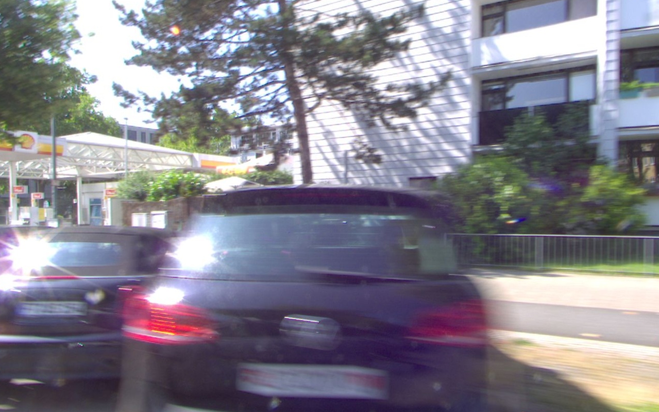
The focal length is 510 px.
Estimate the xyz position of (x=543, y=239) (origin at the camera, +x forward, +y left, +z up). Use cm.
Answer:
(1236, -534, -79)

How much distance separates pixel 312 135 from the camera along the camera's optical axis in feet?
71.3

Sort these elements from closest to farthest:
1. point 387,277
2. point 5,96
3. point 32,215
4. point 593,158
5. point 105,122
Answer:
point 387,277
point 5,96
point 593,158
point 32,215
point 105,122

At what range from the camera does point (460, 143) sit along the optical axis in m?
18.0

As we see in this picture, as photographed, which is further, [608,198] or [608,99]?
[608,99]

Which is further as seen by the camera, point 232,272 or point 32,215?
point 32,215

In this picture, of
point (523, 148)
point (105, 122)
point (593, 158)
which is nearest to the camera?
point (523, 148)

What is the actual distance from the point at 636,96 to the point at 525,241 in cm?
560

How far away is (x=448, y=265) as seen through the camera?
2.28m

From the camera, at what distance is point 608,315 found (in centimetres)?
698

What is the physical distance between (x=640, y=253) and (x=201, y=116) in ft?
41.7

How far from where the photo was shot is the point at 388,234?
270 cm

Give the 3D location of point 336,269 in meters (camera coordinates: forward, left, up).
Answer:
(2.38, -0.04, -0.29)

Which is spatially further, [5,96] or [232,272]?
[5,96]

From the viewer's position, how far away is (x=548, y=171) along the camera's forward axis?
44.3ft

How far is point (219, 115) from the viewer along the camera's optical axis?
16.8m

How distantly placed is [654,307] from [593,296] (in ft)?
3.25

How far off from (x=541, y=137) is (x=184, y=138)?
9.69 m

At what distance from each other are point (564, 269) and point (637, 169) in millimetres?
8477

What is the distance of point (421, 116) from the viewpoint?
1880 centimetres

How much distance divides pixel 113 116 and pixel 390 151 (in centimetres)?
5841

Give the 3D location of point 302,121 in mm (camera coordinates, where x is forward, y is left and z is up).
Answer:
(18444, 946, 2911)

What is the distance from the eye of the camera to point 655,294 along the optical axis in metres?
8.33
